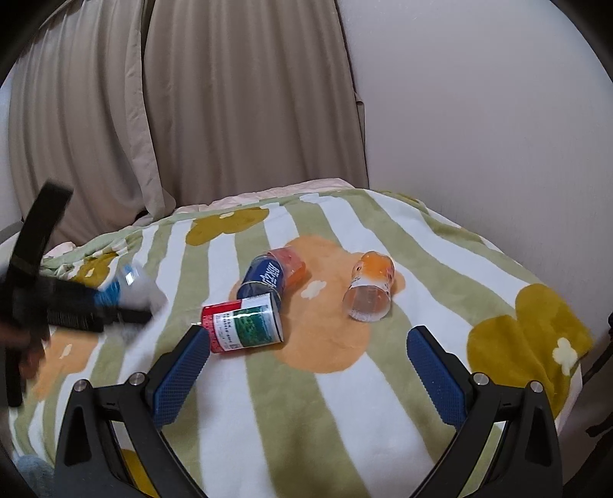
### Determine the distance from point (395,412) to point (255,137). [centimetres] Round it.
approximately 104 cm

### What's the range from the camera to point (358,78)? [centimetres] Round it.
approximately 80 cm

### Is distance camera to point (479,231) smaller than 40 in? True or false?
true

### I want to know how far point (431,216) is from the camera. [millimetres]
approximately 484 mm

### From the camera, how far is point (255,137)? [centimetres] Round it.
approximately 91 cm

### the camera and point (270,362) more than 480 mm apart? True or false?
false

